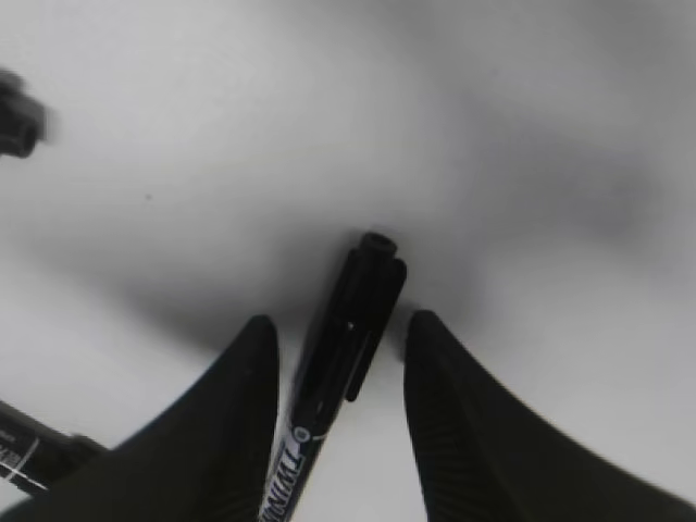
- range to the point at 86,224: 10.5 cm
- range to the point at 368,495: 14.3 cm
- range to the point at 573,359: 12.9 cm
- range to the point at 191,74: 9.5 cm
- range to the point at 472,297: 11.9 cm
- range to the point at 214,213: 10.6 cm
